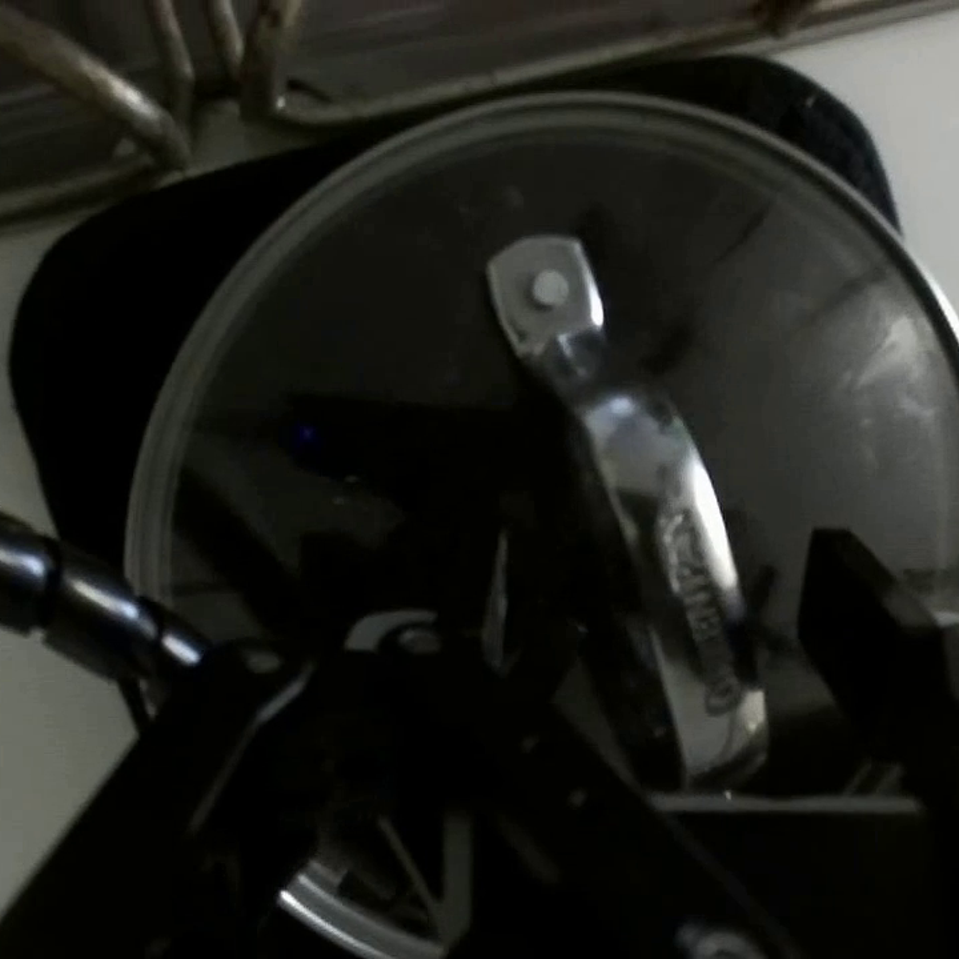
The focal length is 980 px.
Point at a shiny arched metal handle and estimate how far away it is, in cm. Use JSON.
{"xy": [650, 484], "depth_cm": 14.7}
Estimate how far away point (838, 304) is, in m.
0.190
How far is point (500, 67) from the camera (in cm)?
19.4
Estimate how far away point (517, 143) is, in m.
0.174
